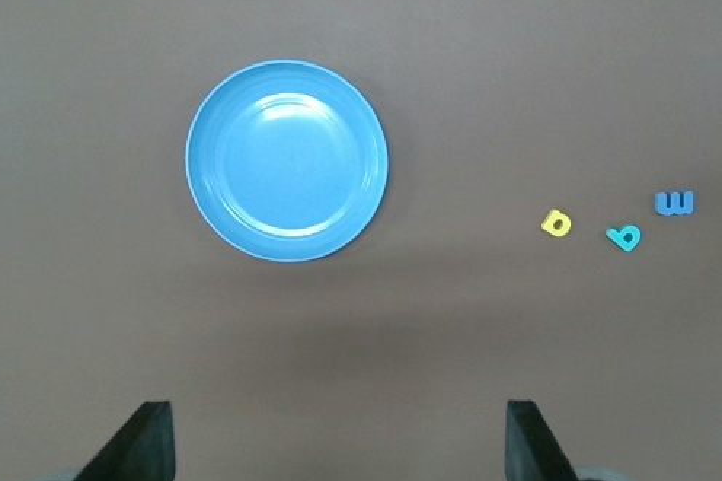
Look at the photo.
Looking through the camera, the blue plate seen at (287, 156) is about 0.569 meters away.
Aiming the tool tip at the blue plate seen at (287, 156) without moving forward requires 0.081 meters to the left and 0.070 meters up.
